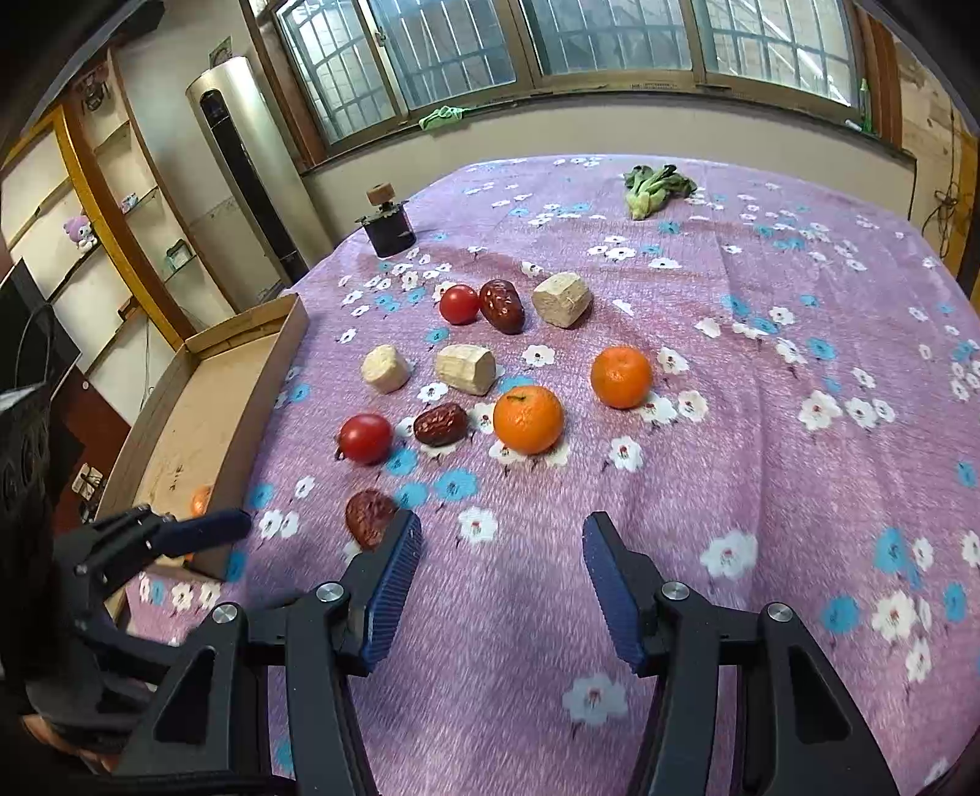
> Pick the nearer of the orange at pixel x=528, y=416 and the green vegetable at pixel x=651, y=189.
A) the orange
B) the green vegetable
A)
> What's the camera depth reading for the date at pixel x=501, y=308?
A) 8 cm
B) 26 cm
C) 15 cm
B)
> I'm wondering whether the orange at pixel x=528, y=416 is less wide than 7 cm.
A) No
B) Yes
B)
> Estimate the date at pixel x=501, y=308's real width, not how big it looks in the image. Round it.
3 cm.
